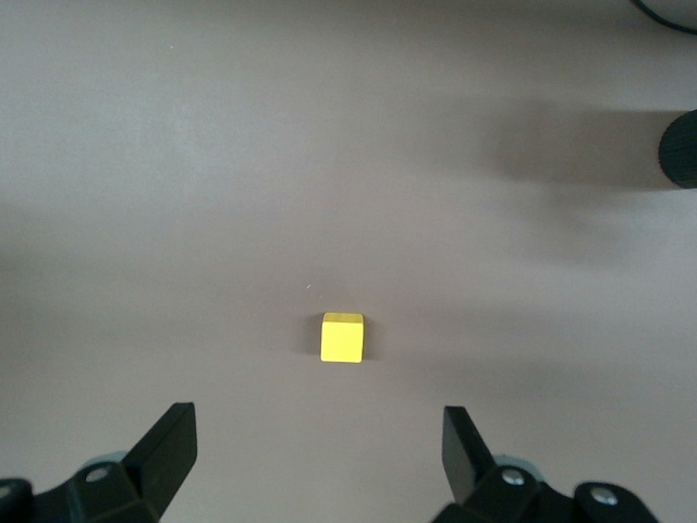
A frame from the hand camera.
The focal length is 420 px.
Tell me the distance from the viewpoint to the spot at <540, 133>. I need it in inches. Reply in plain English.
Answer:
20.3 inches.
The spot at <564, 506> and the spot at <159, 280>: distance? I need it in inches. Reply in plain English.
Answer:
Looks like 21.0 inches.
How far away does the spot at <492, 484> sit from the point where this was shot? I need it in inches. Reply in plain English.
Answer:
Depth: 4.0 inches.
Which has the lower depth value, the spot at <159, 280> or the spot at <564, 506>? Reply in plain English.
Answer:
Should be the spot at <564, 506>.
